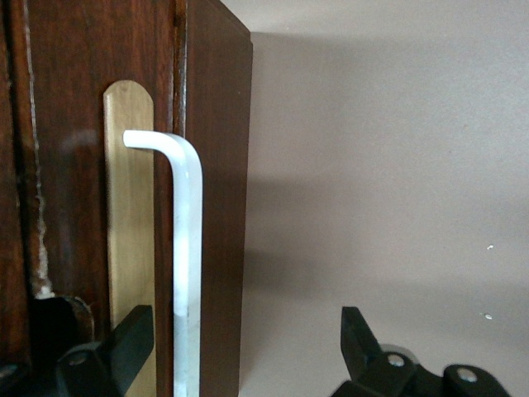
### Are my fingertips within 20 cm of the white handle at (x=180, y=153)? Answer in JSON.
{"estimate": true}

